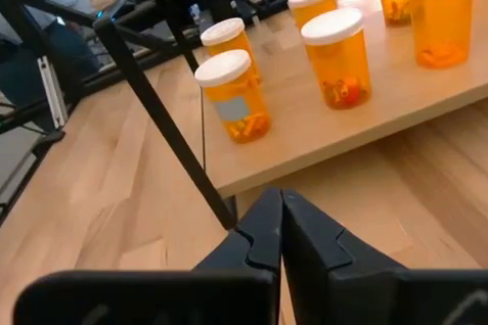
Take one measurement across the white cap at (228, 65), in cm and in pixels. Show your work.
True span ≈ 4.3 cm
Edges: (197, 79), (248, 57)
Apparent span = √((248 - 197)² + (79 - 57)²) = 56 px
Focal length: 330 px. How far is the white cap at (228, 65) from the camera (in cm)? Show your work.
Depth = focal length × true span / apparent span = 330 × 4.3 / 56 = 25.3 cm
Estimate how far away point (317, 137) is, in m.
0.26
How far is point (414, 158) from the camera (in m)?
0.26
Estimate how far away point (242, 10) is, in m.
0.68
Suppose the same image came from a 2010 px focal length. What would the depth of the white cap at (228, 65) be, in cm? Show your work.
Depth = focal length × true span / apparent span = 2010 × 4.3 / 56 = 154.3 cm
